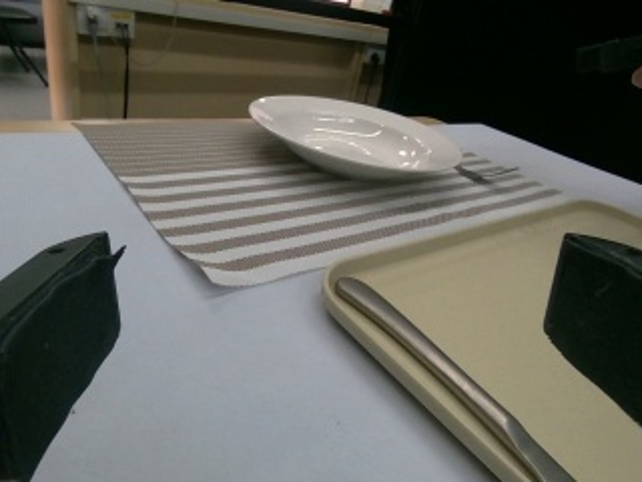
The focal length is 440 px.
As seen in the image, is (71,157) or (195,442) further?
(71,157)

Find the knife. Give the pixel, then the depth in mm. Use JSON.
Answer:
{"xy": [444, 370], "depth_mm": 202}

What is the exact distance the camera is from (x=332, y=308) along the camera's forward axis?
0.22m

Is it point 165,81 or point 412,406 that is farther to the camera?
point 165,81

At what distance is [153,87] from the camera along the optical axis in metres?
1.50

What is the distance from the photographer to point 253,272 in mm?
247

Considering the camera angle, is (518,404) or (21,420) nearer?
(21,420)

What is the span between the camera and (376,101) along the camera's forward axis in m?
2.17

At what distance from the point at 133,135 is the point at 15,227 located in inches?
7.44

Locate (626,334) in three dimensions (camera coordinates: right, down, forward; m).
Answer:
(0.053, 0.016, 0.080)

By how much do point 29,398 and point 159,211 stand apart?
0.24m

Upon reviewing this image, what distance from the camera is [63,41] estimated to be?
4.373 ft

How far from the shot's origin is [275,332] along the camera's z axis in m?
0.21

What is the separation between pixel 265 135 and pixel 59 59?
4.354ft

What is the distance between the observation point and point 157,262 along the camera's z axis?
236 mm

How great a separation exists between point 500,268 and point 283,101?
29.0 cm

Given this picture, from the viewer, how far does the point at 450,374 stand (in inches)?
7.88

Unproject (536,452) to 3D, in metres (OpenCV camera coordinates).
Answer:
(0.083, 0.082, 0.175)
